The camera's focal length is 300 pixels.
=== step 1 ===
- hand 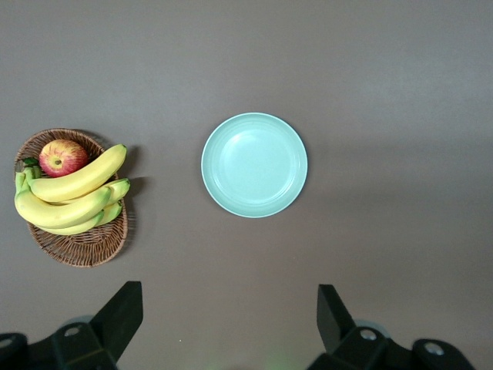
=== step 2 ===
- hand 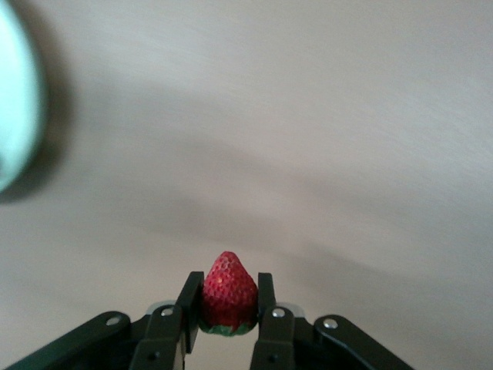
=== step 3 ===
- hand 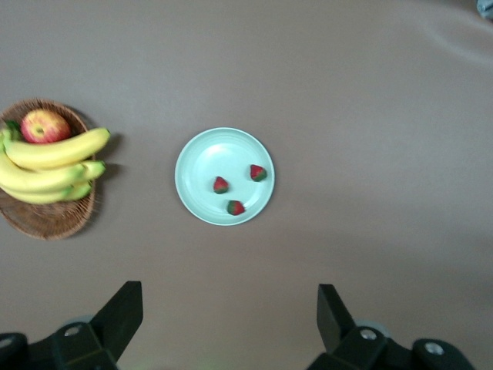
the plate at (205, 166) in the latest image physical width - 20 cm
